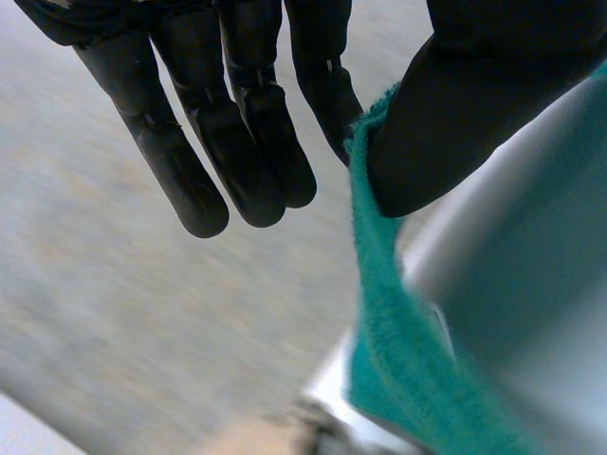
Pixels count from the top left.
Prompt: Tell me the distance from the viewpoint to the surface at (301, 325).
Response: about 562 mm

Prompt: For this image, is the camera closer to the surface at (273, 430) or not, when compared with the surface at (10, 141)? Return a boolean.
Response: true

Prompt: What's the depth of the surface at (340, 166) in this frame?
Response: about 589 mm

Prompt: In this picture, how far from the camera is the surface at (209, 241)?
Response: about 547 mm

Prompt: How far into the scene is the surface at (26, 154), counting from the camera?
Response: about 511 mm

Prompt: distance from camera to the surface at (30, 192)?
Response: about 509 mm

